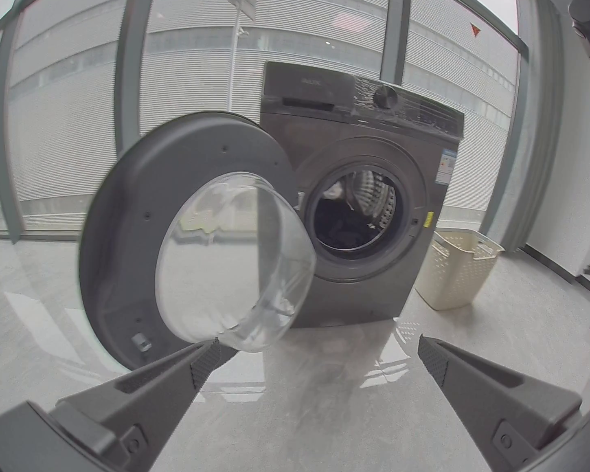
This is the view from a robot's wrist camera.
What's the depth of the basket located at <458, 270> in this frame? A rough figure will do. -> 0.75 m
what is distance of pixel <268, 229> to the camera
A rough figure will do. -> 0.36 m
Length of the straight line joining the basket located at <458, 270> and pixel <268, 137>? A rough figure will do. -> 0.92 m
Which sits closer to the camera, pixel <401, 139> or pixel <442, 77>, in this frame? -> Pixel <401, 139>
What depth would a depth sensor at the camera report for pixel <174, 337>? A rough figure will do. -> 0.25 m
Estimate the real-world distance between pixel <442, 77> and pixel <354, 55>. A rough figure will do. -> 0.62 m
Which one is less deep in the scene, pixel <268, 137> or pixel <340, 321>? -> Pixel <268, 137>
